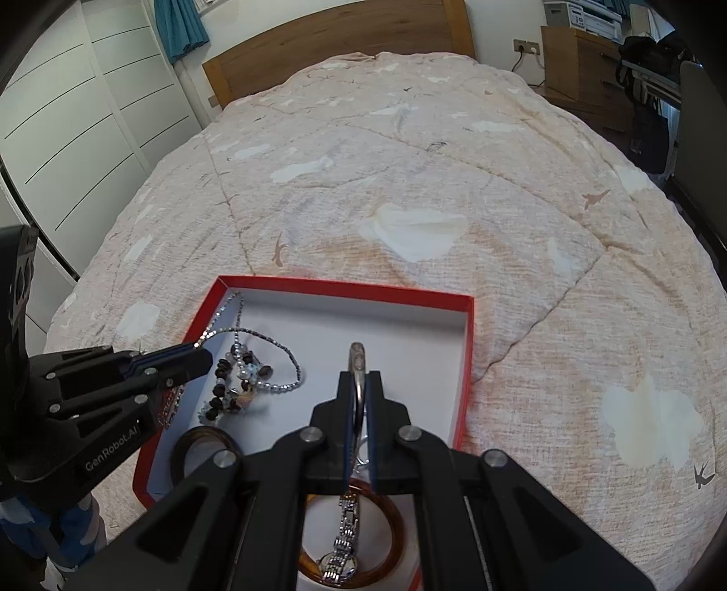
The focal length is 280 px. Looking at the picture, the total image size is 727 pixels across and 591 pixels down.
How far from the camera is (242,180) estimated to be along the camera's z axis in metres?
0.46

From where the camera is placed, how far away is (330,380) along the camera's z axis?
18.5cm

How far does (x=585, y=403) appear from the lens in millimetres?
123

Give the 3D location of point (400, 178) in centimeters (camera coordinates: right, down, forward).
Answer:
(5.1, -15.9, 32.0)

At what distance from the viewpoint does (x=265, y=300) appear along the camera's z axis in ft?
0.74

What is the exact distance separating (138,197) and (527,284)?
119.7 centimetres

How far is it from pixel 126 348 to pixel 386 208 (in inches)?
14.25

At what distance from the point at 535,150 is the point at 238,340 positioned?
0.45 m

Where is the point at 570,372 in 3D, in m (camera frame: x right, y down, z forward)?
(0.135, 0.042, 0.139)

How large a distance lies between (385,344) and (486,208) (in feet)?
0.56

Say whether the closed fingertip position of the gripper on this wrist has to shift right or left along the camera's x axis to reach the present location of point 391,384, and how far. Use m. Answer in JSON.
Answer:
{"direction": "right", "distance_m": 0.020}

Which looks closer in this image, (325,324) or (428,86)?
(325,324)

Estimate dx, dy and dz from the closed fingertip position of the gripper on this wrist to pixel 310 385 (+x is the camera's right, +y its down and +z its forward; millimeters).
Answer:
(-35, 18, 57)

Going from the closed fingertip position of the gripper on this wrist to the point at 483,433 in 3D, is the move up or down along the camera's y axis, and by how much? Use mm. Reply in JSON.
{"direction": "down", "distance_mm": 38}

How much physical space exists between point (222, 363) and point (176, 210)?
46.1cm

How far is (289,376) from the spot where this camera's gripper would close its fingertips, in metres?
0.08

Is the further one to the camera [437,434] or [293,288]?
[293,288]

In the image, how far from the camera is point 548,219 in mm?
217

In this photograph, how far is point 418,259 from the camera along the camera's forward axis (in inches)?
8.70

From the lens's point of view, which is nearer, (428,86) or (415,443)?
(415,443)

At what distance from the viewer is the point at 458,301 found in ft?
0.53

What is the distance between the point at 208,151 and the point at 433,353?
3.217 ft

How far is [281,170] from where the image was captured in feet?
1.41

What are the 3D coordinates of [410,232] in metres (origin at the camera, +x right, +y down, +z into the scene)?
(0.045, -0.067, 0.243)

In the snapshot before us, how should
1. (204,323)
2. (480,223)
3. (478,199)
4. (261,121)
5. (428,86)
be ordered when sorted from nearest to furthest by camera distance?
1. (204,323)
2. (480,223)
3. (478,199)
4. (428,86)
5. (261,121)

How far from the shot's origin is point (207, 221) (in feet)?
1.27

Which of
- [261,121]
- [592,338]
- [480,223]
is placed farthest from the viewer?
[261,121]
